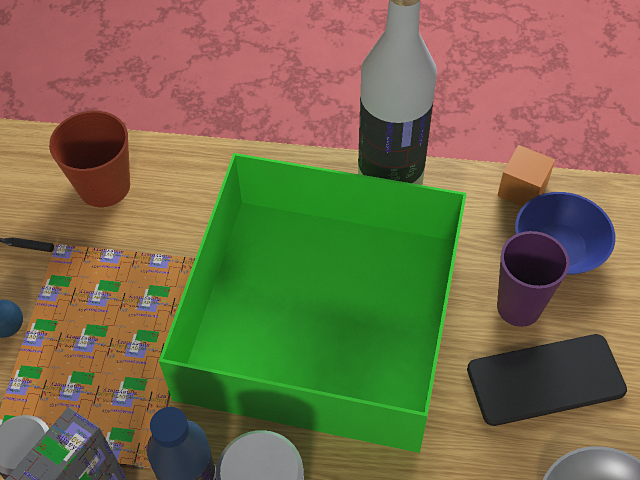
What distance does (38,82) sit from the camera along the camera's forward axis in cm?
239.3

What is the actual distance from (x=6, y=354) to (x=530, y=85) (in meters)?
1.711

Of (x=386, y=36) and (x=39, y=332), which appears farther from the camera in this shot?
(x=39, y=332)

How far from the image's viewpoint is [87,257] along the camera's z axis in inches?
40.51

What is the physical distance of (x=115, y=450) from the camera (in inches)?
35.61

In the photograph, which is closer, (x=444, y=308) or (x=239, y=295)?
(x=444, y=308)

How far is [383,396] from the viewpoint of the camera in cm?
93.9

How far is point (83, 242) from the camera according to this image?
41.41 inches

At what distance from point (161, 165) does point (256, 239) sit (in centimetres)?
16.0

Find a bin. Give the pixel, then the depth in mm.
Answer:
[317,301], 1002 mm

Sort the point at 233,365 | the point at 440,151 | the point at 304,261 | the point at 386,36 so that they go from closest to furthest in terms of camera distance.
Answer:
1. the point at 386,36
2. the point at 233,365
3. the point at 304,261
4. the point at 440,151

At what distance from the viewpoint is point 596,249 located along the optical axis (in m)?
1.023

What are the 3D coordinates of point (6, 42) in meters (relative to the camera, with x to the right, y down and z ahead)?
(-0.831, -0.524, 2.474)

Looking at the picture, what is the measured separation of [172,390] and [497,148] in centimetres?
149.5

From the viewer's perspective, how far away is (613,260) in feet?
3.375

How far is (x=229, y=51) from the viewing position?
2445 millimetres

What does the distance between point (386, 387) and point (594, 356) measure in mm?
216

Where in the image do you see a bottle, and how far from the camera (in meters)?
(179, 448), 0.762 meters

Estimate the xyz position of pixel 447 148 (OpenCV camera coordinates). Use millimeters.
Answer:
(308, -221, 2253)
